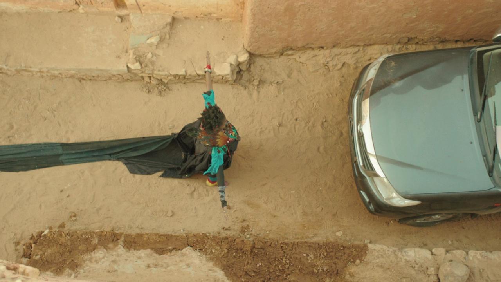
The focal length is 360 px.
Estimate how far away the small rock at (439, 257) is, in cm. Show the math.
Opposite edges: (438, 247), (438, 264)
Actual size ≈ 19.3 cm
Apparent size = 264 - 247 = 17 px
Depth = focal length · actual size / apparent size = 360 · 19.3 / 17 = 408.7 cm
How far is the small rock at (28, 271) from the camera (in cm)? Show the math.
Opposite edges: (18, 269), (39, 274)
Actual size ≈ 16.8 cm
Apparent size = √((39 - 18)² + (274 - 269)²) = 22 px
Depth = focal length · actual size / apparent size = 360 · 16.8 / 22 = 274.9 cm
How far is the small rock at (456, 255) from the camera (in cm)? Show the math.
Opposite edges: (445, 254), (467, 256)
Actual size ≈ 25.1 cm
Apparent size = √((467 - 445)² + (256 - 254)²) = 22 px
Depth = focal length · actual size / apparent size = 360 · 25.1 / 22 = 410.7 cm
